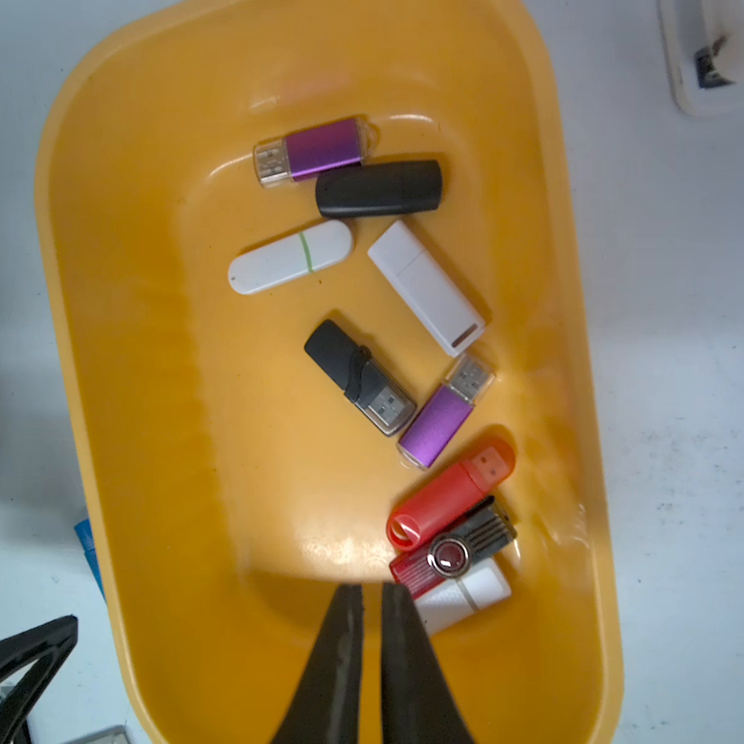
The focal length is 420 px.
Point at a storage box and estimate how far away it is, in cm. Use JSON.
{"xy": [162, 323], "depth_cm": 18.4}
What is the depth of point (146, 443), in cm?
17.1
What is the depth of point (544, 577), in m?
0.17
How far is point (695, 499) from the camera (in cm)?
16.9
